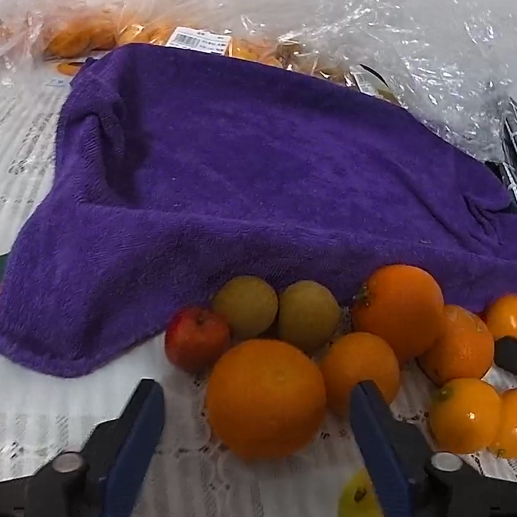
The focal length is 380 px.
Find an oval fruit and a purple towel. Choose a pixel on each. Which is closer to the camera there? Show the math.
Oval fruit: pixel (265, 400), depth ≈ 11.0 cm
Purple towel: pixel (200, 170), depth ≈ 20.6 cm
Comparison: 11.0 < 20.6
Answer: oval fruit
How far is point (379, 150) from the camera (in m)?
0.296
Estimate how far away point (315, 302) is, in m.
0.149
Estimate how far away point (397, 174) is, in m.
0.283
